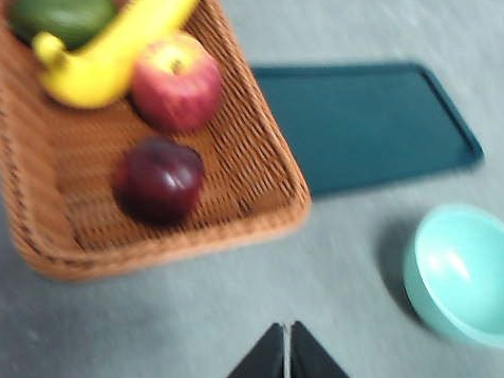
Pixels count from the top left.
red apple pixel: (176, 81)
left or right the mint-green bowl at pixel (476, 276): right
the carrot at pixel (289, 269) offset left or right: not in frame
